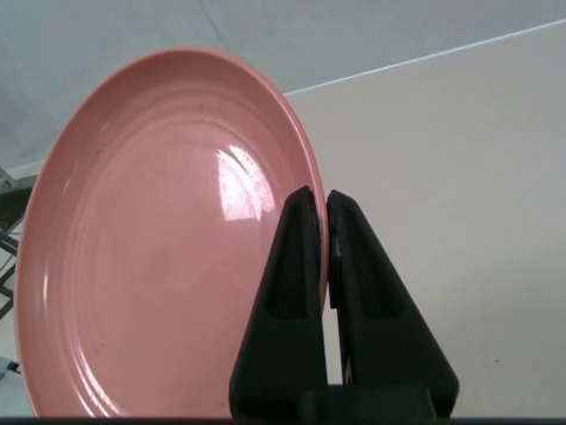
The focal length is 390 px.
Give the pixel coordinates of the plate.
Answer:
(155, 236)

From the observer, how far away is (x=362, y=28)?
1.974 ft

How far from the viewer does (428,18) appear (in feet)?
1.84

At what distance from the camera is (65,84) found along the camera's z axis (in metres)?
0.97

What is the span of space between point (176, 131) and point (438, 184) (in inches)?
12.10

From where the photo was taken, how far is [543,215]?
314mm

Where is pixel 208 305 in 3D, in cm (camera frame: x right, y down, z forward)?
(-2.9, 3.6, 15.0)

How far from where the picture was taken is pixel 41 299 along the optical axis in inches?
7.07

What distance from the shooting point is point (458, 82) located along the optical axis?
501mm

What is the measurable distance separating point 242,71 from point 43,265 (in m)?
0.13

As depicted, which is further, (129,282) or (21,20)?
(21,20)

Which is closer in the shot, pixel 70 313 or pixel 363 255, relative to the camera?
pixel 363 255

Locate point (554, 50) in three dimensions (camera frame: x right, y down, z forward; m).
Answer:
(0.324, -0.194, 0.451)

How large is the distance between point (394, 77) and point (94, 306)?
54.2cm

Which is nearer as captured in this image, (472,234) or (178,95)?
(178,95)

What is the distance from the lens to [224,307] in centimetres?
14.6

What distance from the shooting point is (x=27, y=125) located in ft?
3.88

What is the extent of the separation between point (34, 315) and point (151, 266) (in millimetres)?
63
